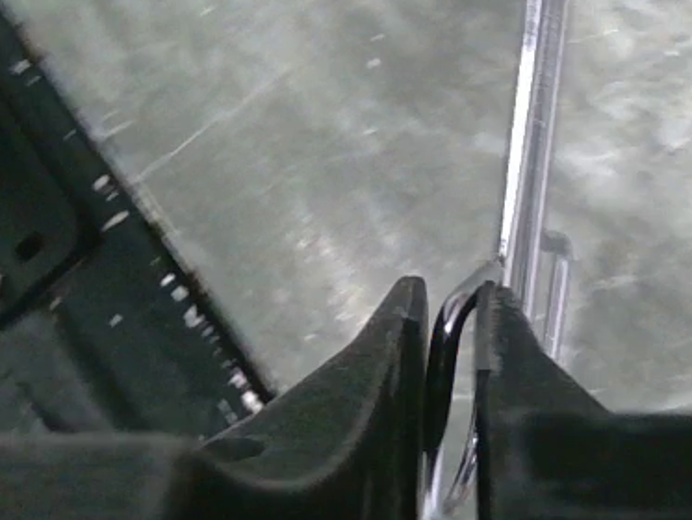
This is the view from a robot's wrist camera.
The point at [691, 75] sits 20.3 cm from the camera.
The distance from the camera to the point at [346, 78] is 23.8 cm.
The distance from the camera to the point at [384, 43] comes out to 23.3 cm.
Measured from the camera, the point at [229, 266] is 25.3 cm away.
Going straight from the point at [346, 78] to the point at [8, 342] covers 13.3 cm.
